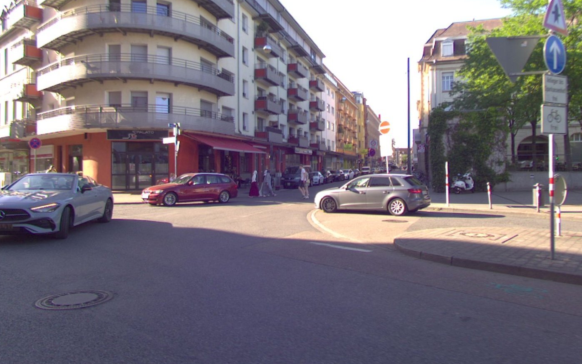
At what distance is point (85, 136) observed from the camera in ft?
85.0

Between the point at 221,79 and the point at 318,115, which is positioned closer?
the point at 221,79

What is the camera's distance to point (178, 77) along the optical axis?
24.8 m

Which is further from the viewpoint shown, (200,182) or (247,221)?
(200,182)

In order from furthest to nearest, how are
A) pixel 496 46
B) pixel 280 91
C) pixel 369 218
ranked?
1. pixel 280 91
2. pixel 369 218
3. pixel 496 46

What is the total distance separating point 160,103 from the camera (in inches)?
1027

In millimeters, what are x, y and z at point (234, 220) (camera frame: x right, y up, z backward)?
(-1654, -1086, -12125)

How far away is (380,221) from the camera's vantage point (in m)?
12.1

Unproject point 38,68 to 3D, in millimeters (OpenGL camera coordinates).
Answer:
(-19127, 8358, -31217)

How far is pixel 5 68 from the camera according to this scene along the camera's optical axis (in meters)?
37.3

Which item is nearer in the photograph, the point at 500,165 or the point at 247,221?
the point at 247,221

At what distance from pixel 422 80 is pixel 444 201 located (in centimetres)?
5517

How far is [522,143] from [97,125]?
5853 centimetres

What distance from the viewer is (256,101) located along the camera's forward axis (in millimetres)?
37474

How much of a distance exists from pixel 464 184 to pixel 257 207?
45.8 feet

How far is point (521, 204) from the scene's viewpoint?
16817mm

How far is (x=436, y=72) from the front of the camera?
2457 inches

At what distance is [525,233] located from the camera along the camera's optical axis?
8.64 meters

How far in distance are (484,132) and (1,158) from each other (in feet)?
132

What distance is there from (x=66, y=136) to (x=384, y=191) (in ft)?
76.5

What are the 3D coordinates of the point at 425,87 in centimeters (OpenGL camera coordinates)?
(2248, 1526, -6840)

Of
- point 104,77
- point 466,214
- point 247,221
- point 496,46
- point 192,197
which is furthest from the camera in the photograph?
point 104,77

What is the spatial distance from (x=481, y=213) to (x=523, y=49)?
9.00 m
